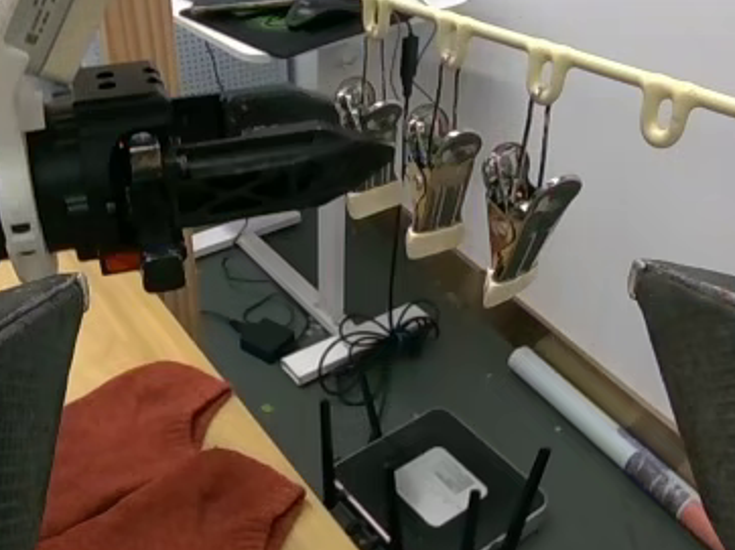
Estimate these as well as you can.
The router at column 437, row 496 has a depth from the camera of 108 cm.
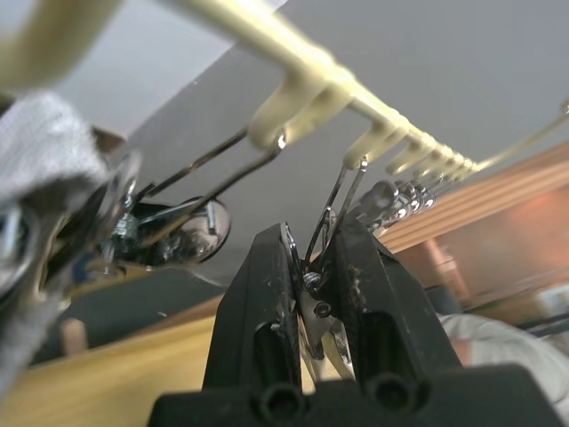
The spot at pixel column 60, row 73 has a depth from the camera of 6 cm.
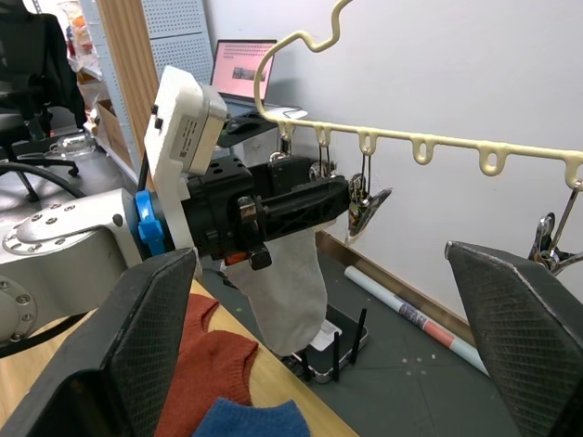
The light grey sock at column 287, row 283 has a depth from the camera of 29 cm.
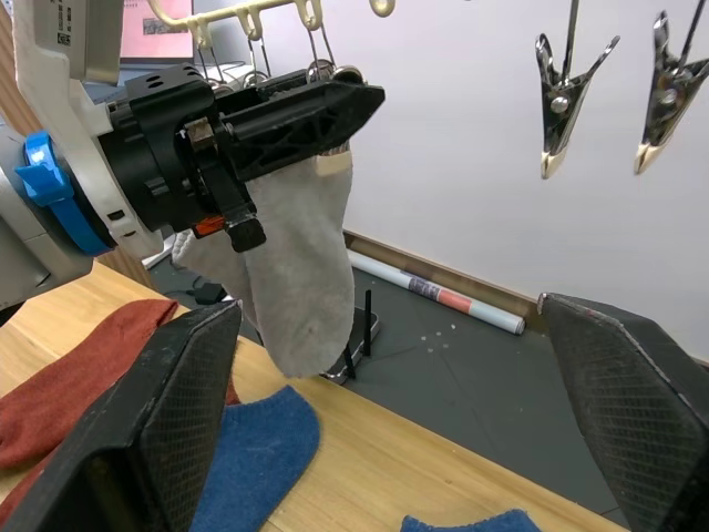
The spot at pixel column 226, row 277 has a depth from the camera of 25 cm.
